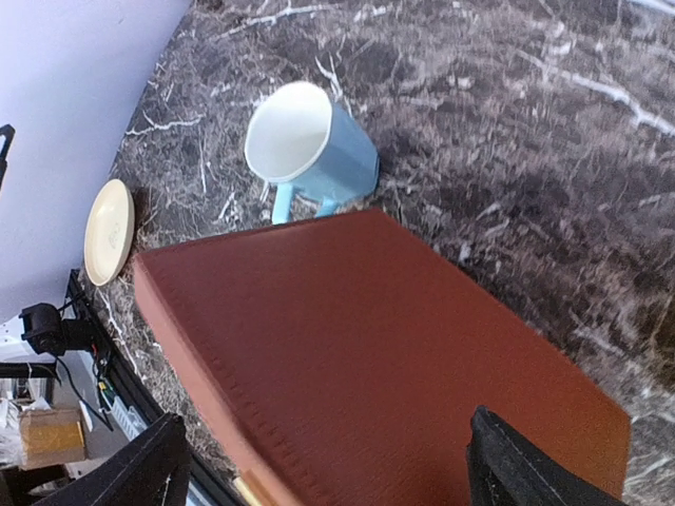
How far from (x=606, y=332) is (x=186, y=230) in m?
0.50

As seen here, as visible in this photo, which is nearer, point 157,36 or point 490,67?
point 490,67

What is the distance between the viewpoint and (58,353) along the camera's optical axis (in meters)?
0.52

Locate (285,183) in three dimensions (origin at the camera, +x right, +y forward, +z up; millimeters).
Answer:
(-31, 260, 51)

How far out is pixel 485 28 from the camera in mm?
296

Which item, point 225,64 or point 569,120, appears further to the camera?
point 225,64

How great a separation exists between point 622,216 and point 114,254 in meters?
0.73

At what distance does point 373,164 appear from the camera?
0.31m

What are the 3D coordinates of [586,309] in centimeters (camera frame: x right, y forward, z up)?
(20.1, 22.8, -4.3)

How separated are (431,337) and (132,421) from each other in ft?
1.84

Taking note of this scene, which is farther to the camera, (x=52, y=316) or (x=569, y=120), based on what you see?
(x=52, y=316)

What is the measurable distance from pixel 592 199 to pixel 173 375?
531 millimetres

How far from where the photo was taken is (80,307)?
2.127ft

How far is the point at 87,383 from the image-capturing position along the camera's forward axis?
0.61 metres

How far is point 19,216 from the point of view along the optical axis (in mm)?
577

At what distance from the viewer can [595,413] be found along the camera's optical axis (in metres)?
0.16

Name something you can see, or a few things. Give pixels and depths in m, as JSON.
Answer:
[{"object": "raised lid", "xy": [369, 348], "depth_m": 0.149}, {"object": "cream plate", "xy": [109, 230], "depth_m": 0.610}]

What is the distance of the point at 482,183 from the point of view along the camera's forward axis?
11.27 inches
